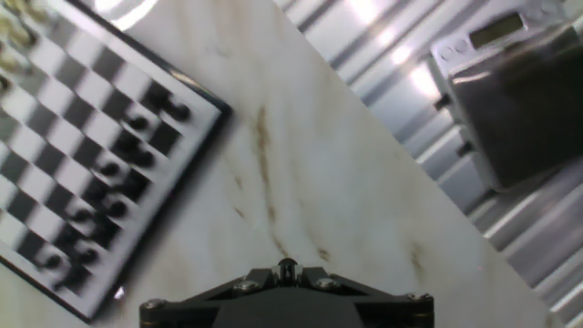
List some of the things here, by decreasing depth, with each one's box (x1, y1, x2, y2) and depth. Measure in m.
black chess piece: [43, 254, 62, 270]; 0.335 m
black chess piece: [77, 249, 98, 264]; 0.333 m
black chess piece: [70, 209, 93, 222]; 0.332 m
black and white chessboard: [0, 0, 230, 321]; 0.331 m
black chess piece: [99, 162, 119, 177]; 0.329 m
black chess piece: [107, 200, 127, 218]; 0.329 m
gold chess piece: [0, 44, 28, 74]; 0.329 m
black chess piece: [128, 117, 149, 131]; 0.328 m
black chess piece: [130, 149, 155, 169]; 0.326 m
gold chess piece: [0, 17, 35, 48]; 0.324 m
black chess piece: [164, 103, 190, 122]; 0.324 m
silver digital kitchen scale: [432, 1, 583, 190]; 0.318 m

